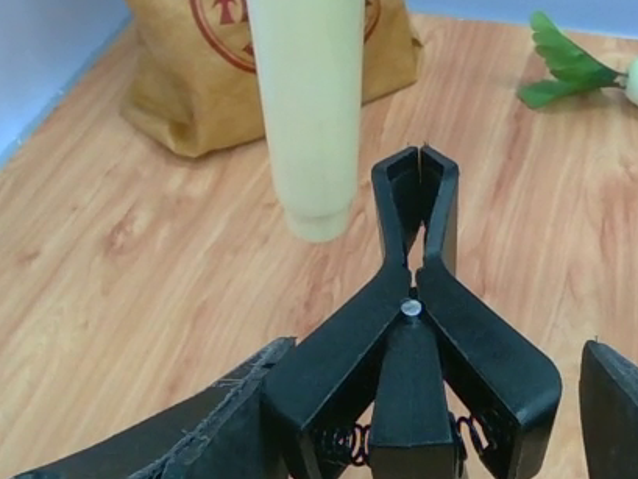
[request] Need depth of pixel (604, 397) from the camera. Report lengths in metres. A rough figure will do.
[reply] 0.12
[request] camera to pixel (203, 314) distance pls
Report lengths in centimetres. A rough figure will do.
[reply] 53
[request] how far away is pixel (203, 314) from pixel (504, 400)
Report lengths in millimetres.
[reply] 437
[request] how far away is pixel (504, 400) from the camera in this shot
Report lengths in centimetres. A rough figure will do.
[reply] 11
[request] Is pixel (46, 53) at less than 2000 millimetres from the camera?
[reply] Yes.
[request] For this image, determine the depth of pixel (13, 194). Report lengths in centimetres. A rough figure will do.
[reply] 65
